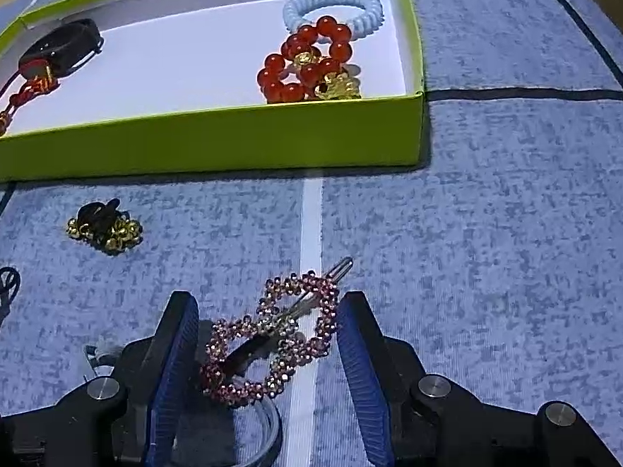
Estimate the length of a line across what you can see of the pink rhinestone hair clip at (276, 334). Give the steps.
Physical span ~ 5.1 cm
Endpoints: (199, 388), (339, 291)
Span in pixels = sqrt((339 - 199)**2 + (388 - 291)**2) = 170 px
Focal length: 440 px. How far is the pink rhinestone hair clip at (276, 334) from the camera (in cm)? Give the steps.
Depth = focal length * physical span / span in pixels = 440 * 5.1 / 170 = 13.2 cm
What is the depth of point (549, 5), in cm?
20.1
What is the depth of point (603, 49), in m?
0.17
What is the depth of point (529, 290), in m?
0.11
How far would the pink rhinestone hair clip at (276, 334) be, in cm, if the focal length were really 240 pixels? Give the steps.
Depth = focal length * physical span / span in pixels = 240 * 5.1 / 170 = 7.2 cm
